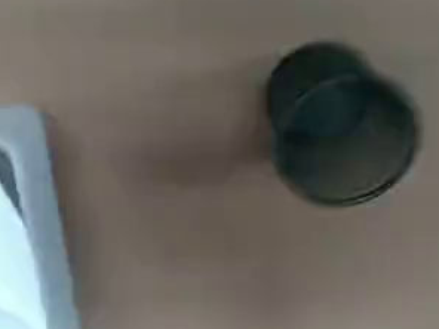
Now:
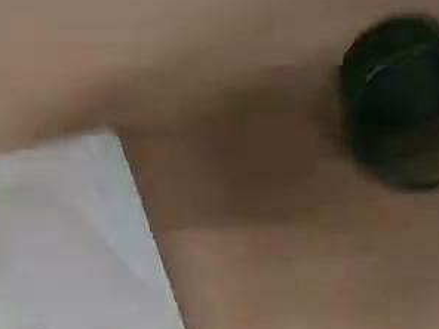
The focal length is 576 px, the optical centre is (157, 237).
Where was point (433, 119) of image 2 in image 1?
[340, 142]
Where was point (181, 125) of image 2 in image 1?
[107, 113]
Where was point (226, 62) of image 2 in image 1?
[161, 59]
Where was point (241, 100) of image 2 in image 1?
[169, 97]
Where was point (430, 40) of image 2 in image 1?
[359, 72]
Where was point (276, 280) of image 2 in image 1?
[176, 276]
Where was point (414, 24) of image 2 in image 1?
[339, 54]
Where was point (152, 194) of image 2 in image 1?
[65, 179]
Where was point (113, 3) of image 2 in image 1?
out of view
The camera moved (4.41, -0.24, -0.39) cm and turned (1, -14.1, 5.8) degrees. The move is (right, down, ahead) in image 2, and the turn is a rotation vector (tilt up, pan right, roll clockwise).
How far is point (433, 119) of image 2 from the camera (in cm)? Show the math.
Match in image 1: (340, 142)
Lens distortion: small
With the camera's turn undone = (340, 142) rotated by (-1, 14.1, -5.8) degrees = (500, 114)
Parallax in x = 500 - 433 = 67 px
Pixels from centre = 500 - 157 = 343 px
Depth = (focal length * move right - pixels from centre * move ahead) / parallax = (576 * 4.41 - 343 * (-0.39)) / 67 = (2540.16 - (-133.77)) / 67 = 2673.93 / 67 = 39.9 cm
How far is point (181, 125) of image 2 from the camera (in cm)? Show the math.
Match in image 1: (107, 113)
Lens distortion: small
With the camera's turn undone = (107, 113) rotated by (-1, 14.1, -5.8) degrees = (237, 121)
Parallax in x = 237 - 181 = 56 px
Pixels from centre = 237 - 157 = 80 px
Depth = (focal length * move right - pixels from centre * move ahead) / parallax = (576 * 4.41 - 80 * (-0.39)) / 56 = (2540.16 - (-31.2)) / 56 = 2571.36 / 56 = 45.9 cm
